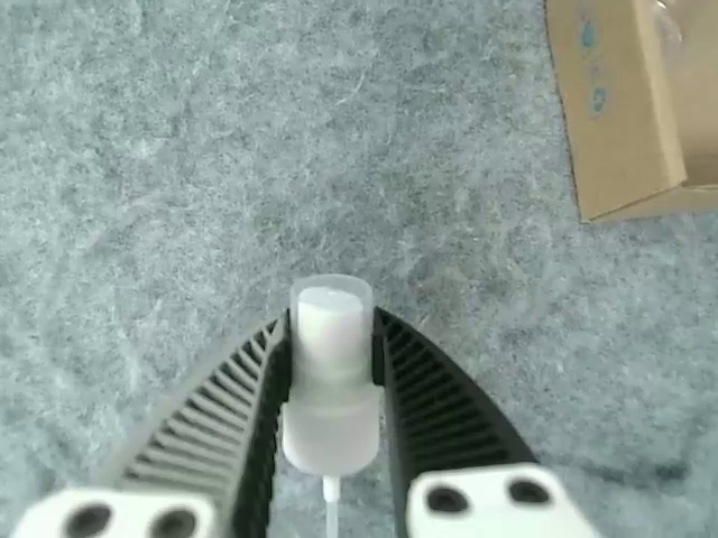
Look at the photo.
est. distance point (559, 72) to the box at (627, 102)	4.0 cm.
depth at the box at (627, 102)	15.4 cm.
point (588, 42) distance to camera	17.0 cm.
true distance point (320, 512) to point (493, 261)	10.4 cm.
